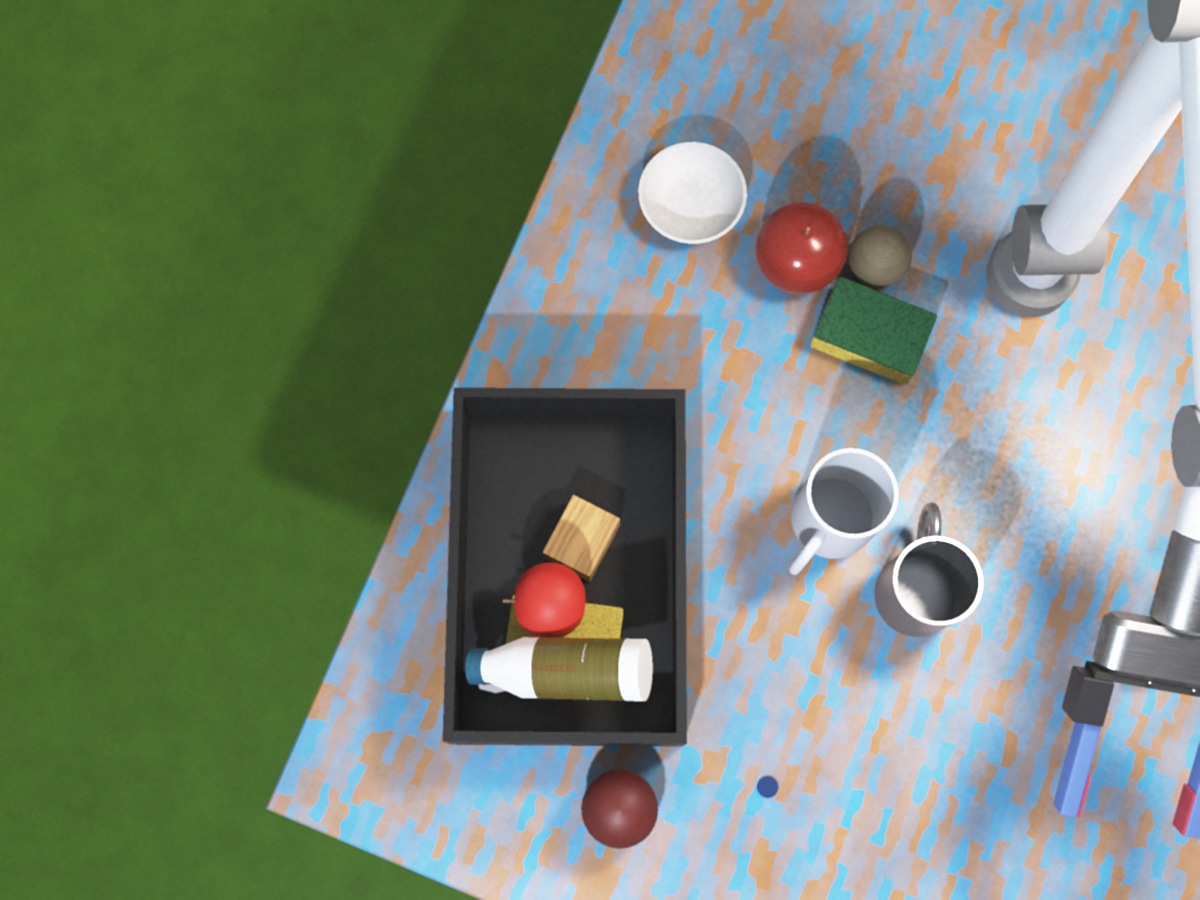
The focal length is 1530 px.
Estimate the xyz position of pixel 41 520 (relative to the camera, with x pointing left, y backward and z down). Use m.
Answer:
(0.821, -2.243, 0.104)

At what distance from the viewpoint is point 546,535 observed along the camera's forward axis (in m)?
1.359

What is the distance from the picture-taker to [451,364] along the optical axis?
7.523ft

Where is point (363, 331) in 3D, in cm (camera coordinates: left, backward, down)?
(35.7, -230.5, -17.9)

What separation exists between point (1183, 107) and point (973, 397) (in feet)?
1.382

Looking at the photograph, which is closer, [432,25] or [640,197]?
[640,197]

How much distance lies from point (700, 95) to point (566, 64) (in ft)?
3.263

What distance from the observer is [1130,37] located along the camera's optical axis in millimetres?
1467

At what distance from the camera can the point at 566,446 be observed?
1.377 meters

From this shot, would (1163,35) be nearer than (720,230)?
Yes

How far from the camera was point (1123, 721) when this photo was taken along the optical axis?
1323 millimetres

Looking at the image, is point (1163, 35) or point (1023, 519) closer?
point (1163, 35)

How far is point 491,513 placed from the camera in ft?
4.473

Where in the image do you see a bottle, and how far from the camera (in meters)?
(566, 668), 1.225 meters

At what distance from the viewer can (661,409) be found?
53.11 inches

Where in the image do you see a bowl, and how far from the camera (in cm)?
(692, 192), 143.0 cm

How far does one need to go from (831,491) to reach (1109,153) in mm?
385

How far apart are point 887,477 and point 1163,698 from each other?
1.058 feet

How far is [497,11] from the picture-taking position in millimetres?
2423
